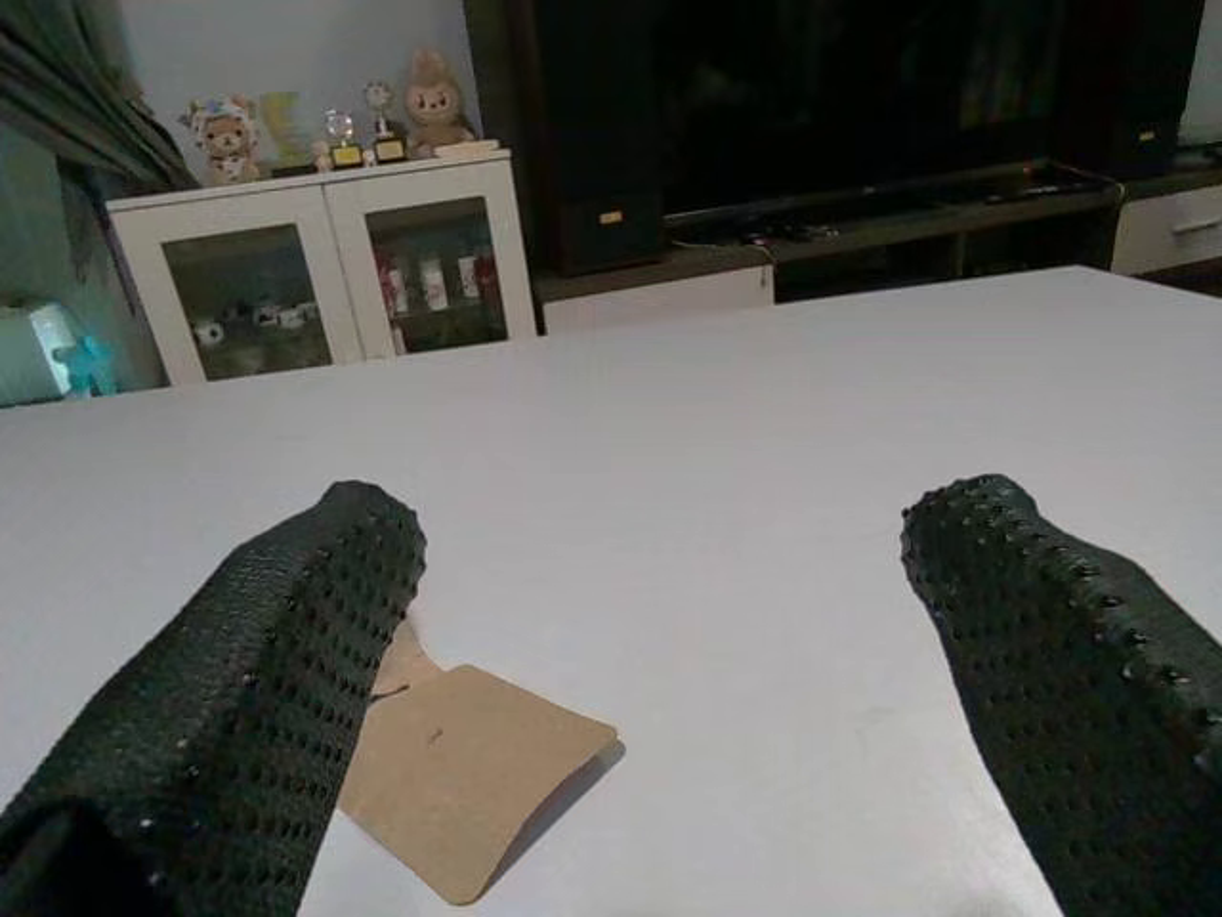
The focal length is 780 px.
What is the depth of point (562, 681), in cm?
26.2
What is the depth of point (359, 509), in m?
0.090
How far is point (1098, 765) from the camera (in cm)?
6.8
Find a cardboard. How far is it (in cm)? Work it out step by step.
Pixel: (461, 755)
Opposite edges: (417, 874), (509, 683)
Apparent size = √((509 − 417)² + (874 − 683)²) = 212 px
Physical size ≈ 6.6 cm
Depth = focal length × physical size / apparent size = 780 × 6.6 / 212 = 24.3 cm
